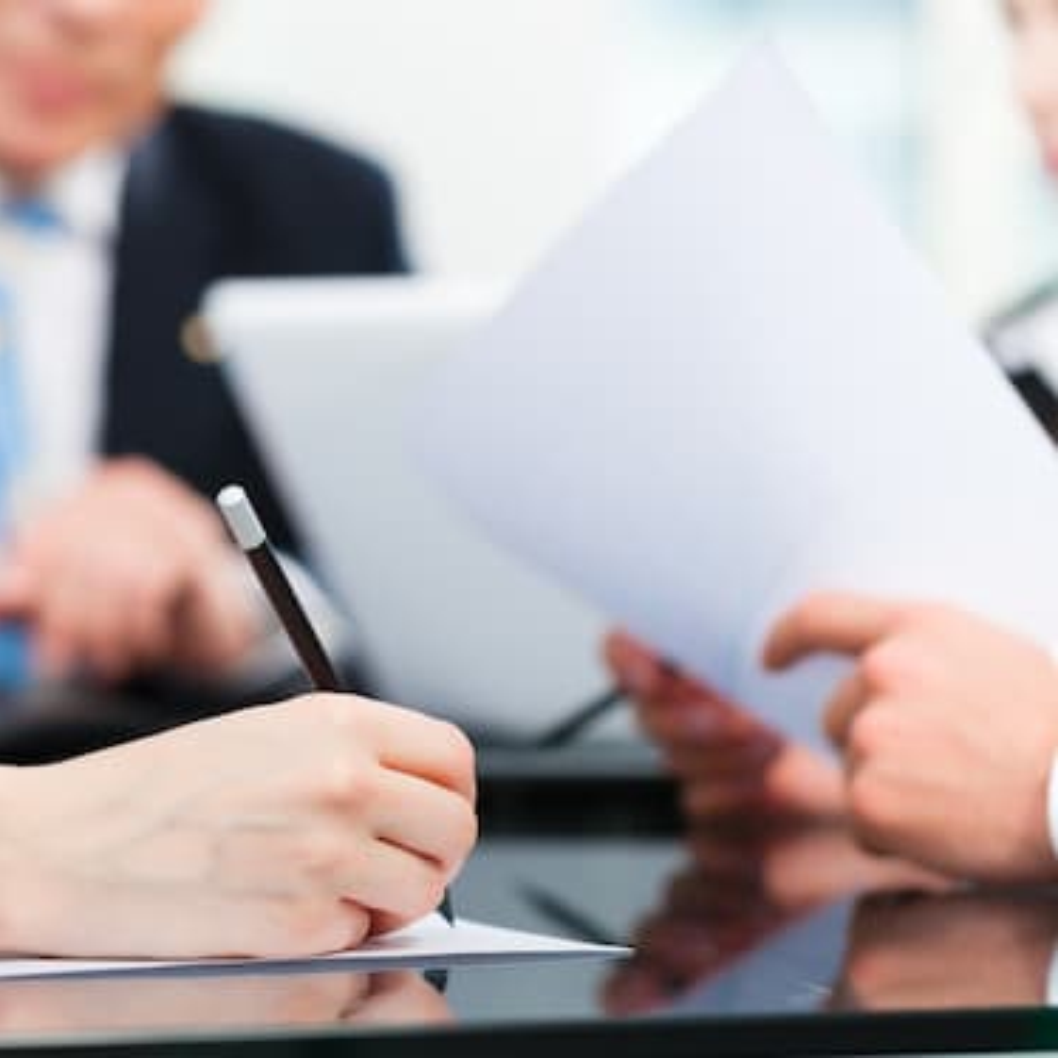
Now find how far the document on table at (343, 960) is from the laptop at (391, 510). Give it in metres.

Somewhere around 0.58 m.

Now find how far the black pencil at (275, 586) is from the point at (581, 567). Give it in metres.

Somewhere around 0.28 m.

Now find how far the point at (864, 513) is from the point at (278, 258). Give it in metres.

Somewhere around 1.27 m.

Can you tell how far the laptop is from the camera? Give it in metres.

Looks like 1.63 m.

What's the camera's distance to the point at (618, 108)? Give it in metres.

3.34 m or so.

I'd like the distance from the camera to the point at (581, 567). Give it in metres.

Looks like 1.37 m.

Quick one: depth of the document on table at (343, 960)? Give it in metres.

Approximately 1.07 m.

